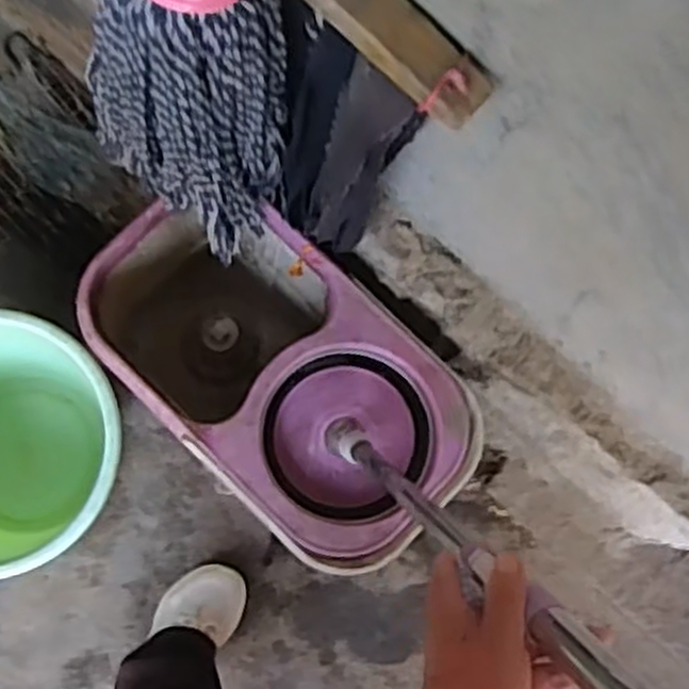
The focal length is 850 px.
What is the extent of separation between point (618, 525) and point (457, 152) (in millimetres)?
592

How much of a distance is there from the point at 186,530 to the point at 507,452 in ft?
1.455

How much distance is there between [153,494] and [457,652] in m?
0.754

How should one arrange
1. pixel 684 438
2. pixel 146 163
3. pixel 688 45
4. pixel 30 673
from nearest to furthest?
pixel 688 45, pixel 146 163, pixel 684 438, pixel 30 673

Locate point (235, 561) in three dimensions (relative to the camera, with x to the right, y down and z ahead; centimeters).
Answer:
(-14.8, 29.6, 113.8)

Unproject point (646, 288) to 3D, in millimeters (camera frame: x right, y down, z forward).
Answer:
(238, -44, 705)

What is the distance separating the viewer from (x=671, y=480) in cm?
92.9

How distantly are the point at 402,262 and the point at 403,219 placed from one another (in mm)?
47

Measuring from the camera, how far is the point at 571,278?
788mm

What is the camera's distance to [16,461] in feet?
3.522

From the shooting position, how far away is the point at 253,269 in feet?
3.722

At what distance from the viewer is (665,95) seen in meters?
0.533

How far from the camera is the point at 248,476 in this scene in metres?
0.895

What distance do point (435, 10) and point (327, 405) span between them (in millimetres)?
473

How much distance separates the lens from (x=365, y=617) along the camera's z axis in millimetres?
1129

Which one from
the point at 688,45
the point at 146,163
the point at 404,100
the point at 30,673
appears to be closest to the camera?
the point at 688,45

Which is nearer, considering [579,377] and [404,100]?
[404,100]

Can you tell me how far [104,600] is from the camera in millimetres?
1092

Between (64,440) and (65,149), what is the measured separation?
0.416 metres

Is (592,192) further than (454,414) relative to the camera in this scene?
No

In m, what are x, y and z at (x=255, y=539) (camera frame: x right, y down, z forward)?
(-0.122, 0.265, 1.140)

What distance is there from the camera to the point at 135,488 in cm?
112.9

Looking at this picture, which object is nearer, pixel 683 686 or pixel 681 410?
pixel 681 410
